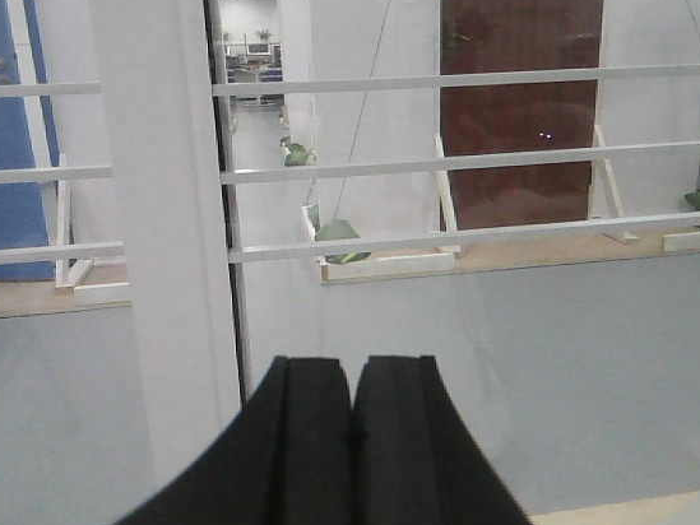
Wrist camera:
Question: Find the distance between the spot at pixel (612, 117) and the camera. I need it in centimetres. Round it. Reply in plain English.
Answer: The camera sees the spot at pixel (612, 117) at a depth of 52 cm.

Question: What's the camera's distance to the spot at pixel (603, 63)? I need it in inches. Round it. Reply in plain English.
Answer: The distance from the camera to the spot at pixel (603, 63) is 20 in.

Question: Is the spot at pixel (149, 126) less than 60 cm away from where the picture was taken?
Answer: Yep

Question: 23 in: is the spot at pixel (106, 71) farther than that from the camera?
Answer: Nope

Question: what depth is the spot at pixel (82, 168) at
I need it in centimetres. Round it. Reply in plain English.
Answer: The spot at pixel (82, 168) is at a depth of 55 cm.

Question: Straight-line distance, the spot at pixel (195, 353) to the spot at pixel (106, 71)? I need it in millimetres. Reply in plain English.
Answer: The Euclidean distance from the spot at pixel (195, 353) to the spot at pixel (106, 71) measures 234 mm.

